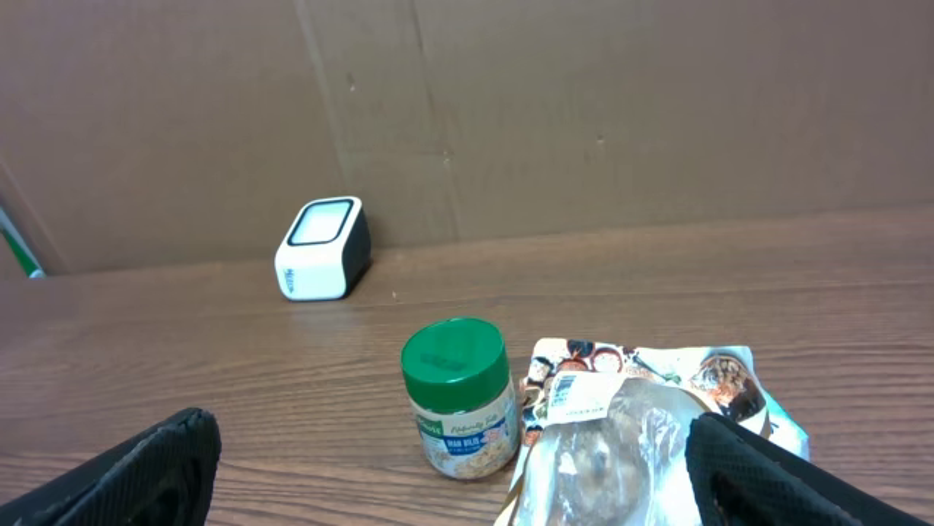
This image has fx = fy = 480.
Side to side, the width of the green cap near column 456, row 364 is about 60 millimetres.
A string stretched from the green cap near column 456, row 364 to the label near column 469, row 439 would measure 47 millimetres.
